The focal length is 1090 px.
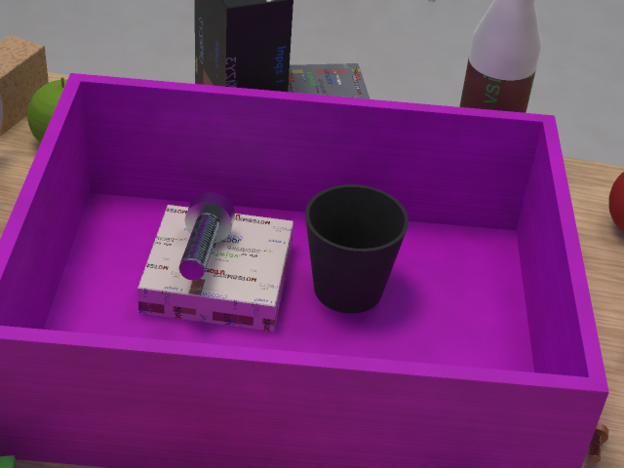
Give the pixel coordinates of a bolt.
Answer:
[598, 443]

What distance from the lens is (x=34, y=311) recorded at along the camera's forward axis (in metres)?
0.803

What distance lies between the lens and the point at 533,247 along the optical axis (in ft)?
2.886

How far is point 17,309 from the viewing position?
754mm

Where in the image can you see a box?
(229, 275)

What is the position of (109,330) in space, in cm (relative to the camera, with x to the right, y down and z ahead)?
(-15.6, 7.4, 84.0)

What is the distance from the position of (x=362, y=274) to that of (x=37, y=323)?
9.74 inches

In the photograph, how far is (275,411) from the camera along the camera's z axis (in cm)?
69.8

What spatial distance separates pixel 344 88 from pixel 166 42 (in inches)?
55.28

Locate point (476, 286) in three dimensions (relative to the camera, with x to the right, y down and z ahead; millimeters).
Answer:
(137, 43, 905)

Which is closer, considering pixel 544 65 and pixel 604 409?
pixel 604 409

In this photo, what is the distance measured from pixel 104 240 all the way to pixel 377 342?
0.249 m

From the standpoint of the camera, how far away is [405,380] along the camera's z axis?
2.203 feet

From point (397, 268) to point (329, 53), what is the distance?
1485mm

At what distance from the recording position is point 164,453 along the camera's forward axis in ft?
2.404

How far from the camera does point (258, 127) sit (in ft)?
2.976

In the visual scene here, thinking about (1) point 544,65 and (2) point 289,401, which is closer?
(2) point 289,401

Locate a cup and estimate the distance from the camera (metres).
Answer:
(355,227), 0.889 metres

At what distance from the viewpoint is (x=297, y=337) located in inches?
33.33
